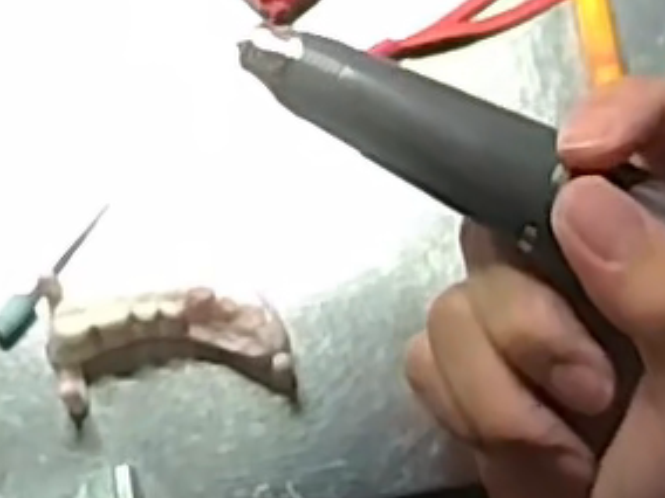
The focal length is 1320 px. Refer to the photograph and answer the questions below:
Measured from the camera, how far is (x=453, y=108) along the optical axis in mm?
282

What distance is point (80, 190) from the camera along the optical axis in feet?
1.204

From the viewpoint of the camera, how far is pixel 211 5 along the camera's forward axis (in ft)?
1.262

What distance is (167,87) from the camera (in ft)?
1.242

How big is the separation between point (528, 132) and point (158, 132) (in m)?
0.132

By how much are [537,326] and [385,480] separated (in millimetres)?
77

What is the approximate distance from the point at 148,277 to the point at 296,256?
0.041 m

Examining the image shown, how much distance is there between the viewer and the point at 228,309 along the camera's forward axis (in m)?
0.338

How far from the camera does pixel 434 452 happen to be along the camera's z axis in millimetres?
343

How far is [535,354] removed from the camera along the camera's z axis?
28.5 centimetres

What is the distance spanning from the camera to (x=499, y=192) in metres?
0.280

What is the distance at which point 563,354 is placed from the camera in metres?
0.282

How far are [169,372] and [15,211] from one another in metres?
0.064

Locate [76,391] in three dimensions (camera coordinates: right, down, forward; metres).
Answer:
(-0.065, 0.036, 0.332)

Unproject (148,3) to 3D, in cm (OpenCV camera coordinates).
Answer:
(-5.4, -7.3, 38.4)

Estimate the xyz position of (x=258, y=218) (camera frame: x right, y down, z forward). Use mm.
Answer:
(-21, -9, 370)
